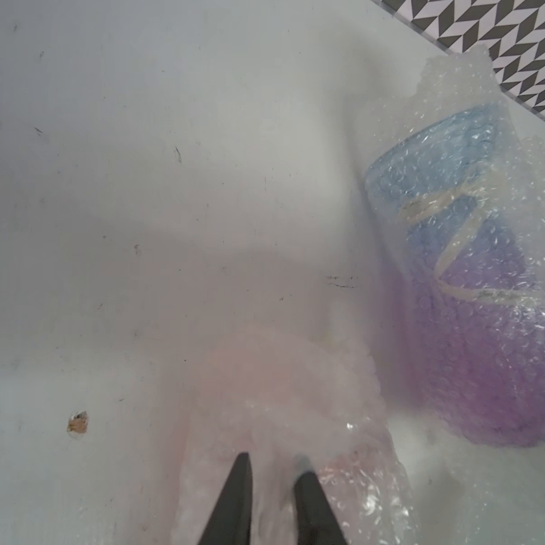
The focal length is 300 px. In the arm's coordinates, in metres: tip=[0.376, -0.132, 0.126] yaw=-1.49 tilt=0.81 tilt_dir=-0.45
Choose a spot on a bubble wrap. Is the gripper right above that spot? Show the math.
Bubble wrap: pixel (523, 371)
Going straight down, the gripper lands at: (164, 402)
Gap right in the image ≈ 0.216 m
Gap up in the image ≈ 0.016 m
Image right, in the arm's axes = (cos(yaw), sin(yaw)) = (cos(-1.49), sin(-1.49)) = (0.081, -0.997)
Image up, in the arm's axes = (-sin(yaw), cos(yaw)) = (0.997, 0.081)
Move = gap right * image right + gap up * image up = 0.216 * (0.081, -0.997) + 0.016 * (0.997, 0.081) = (0.033, -0.214) m
Target = tip + move = (0.376, -0.132) + (0.033, -0.214) = (0.409, -0.346) m
Length of the move = sqrt(0.033^2 + (-0.214)^2) = 0.217 m
Lined up (within 0.02 m)? 0.217 >= 0.02, so no
